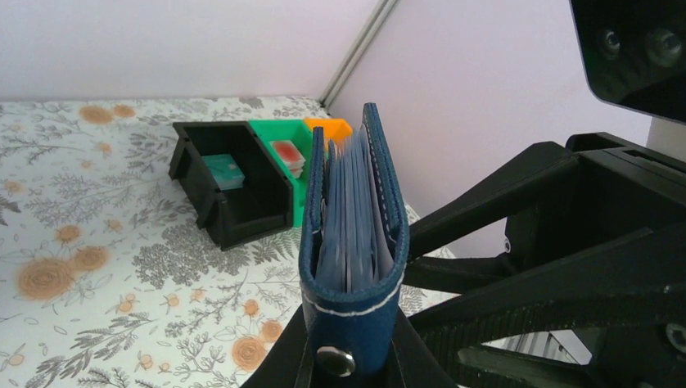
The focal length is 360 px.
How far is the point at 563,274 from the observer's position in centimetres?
8.7

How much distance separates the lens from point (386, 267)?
2.34 inches

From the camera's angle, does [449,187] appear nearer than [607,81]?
No

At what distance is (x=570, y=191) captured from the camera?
0.124 metres

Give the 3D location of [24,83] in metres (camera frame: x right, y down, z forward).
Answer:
(-0.414, -0.143, 0.457)

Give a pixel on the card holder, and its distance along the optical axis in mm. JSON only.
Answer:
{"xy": [356, 245], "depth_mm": 64}

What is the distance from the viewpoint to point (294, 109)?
0.823 metres

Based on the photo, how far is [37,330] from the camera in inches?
12.67

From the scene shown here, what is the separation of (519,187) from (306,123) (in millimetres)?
565

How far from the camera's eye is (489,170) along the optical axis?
0.759m

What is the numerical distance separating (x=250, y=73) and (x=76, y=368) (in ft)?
1.848

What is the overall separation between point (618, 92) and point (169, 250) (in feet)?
1.503

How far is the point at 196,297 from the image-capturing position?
0.418 m

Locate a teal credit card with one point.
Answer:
[219, 172]

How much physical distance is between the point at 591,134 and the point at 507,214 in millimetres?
56

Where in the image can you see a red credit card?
[286, 155]

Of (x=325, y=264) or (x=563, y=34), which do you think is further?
(x=563, y=34)

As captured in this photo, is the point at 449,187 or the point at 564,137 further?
the point at 449,187

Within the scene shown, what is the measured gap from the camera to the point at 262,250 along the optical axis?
51.5cm

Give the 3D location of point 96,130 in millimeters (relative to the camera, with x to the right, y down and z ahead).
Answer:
(-348, -89, 496)
